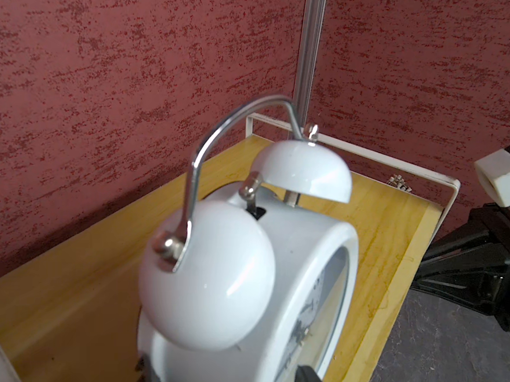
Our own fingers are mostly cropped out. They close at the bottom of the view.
alignment move for the white clock, in cm? Just the number. Use signs: + is left and up.
Answer: -0.5, 4.8
